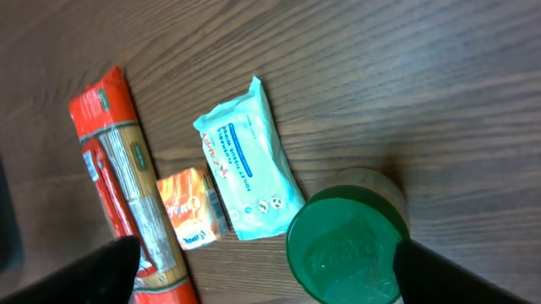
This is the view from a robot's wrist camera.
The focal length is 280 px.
nearer the camera, the point at <247, 223> or the point at <304, 247>	The point at <304, 247>.
measured depth of the point at <115, 86>	0.296 metres.
the point at <188, 206> depth (from camera)	0.262 metres.
camera depth of the point at <406, 245>	0.085 metres.
